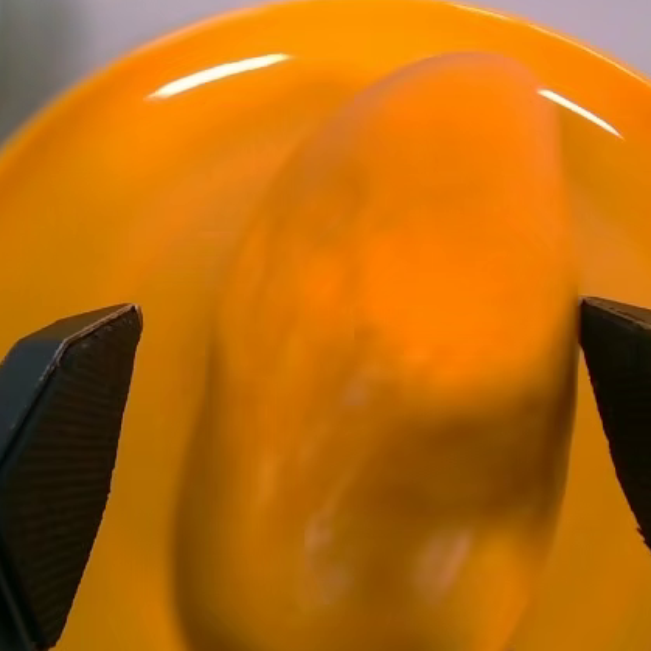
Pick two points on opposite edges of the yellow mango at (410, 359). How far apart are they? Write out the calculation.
Real size ≈ 5.4 cm
Opposite edges: (213, 345), (576, 371)
Size in pixels = √((576 − 213)² + (371 − 345)²) = 364 px
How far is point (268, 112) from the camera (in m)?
0.16
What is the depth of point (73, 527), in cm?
7.3
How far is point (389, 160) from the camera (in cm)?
9.0
